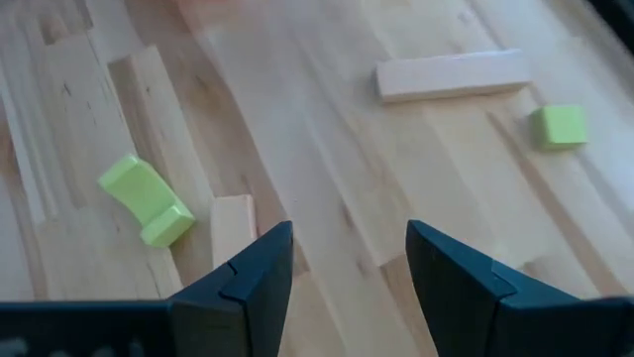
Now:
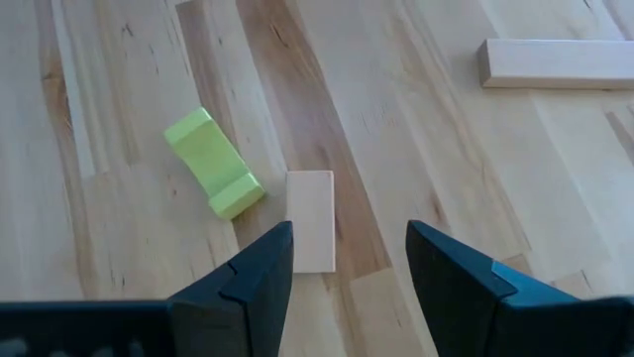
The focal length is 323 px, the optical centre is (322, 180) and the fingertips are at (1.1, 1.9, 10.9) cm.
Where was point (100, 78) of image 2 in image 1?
[44, 136]
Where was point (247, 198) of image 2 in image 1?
[176, 227]
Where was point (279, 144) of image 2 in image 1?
[206, 175]
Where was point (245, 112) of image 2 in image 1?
[174, 150]
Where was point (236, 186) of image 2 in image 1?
[163, 218]
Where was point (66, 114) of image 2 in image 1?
[16, 170]
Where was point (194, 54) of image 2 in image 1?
[126, 104]
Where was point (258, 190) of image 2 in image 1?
[184, 219]
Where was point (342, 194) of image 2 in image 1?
[262, 213]
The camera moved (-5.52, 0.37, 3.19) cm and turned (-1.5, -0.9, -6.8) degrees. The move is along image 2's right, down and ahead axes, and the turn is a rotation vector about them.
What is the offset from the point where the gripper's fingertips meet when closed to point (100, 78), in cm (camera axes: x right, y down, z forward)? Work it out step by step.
Match in image 1: (44, 136)
Lens distortion: small
With the camera's turn undone = (44, 136) rotated by (1.5, 0.9, 6.8) degrees = (59, 96)
Disparity in x = 59 - 100 = -41 px
Pixels from centre = 59 - 322 = -263 px
Depth = (focal length · move right - pixels from centre · move ahead) / disparity = (323 · (-5.52) - (-263) · 3.19) / (-41) = (-1782.96 - (-838.97)) / (-41) = -943.99 / (-41) = 23.0 cm
Right of the camera ≈ -16.1 cm
Down from the camera ≈ -7.3 cm
From the fingertips = (right, down, depth) - fingertips = (-16.1, -7.3, 23.0) - (1.1, 1.9, 10.9) = (-17.2, -9.2, 12.1) cm
Is that point where the fingertips would close? no
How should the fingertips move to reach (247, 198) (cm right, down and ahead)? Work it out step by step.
Match in image 1: (176, 227)
Lens distortion: small
With the camera's turn undone = (176, 227) rotated by (1.5, 0.9, 6.8) degrees = (178, 201)
Disparity in x = 178 - 247 = -69 px
Pixels from centre = 178 - 322 = -144 px
Depth = (focal length · move right - pixels from centre · move ahead) / disparity = (323 · (-5.52) - (-144) · 3.19) / (-69) = (-1782.96 - (-459.36)) / (-69) = -1323.6 / (-69) = 19.2 cm
Right of the camera = (x - centre x) · depth / focal length = (247 - 322) · 19.2 / 323 = -4.5 cm
Down from the camera = (y - centre y) · depth / focal length = (198 - 180) · 19.2 / 323 = 1.1 cm
From the fingertips = (right, down, depth) - fingertips = (-4.5, 1.1, 19.2) - (1.1, 1.9, 10.9) = (-5.6, -0.8, 8.3) cm
Is that point where the fingertips would close? no
